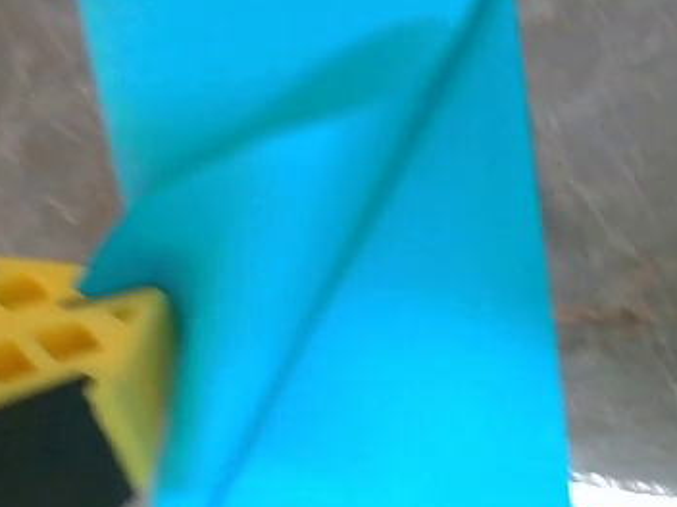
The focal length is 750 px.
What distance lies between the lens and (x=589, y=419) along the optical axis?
4.64 inches

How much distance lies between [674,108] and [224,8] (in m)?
0.08

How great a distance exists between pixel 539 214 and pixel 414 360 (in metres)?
0.04

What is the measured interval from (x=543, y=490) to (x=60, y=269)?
106mm

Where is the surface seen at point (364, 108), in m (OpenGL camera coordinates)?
(0.004, 0.024, -0.128)

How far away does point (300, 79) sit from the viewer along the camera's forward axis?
0.14m

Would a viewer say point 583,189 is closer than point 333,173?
Yes

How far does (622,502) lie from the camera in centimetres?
11.7

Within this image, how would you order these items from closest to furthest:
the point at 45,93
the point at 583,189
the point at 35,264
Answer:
the point at 583,189, the point at 35,264, the point at 45,93

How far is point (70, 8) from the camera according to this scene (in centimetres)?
16.9

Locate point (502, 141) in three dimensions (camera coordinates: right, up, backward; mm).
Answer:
(25, 17, -117)

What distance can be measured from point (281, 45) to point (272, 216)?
0.03m

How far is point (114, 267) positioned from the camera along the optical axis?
15.7cm

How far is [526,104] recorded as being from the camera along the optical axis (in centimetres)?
11.4

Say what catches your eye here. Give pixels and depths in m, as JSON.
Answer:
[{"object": "paper", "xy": [345, 191], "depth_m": 0.133}]

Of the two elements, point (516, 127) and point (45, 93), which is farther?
point (45, 93)

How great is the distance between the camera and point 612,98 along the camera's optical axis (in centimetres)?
10.7

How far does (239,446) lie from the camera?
161 mm
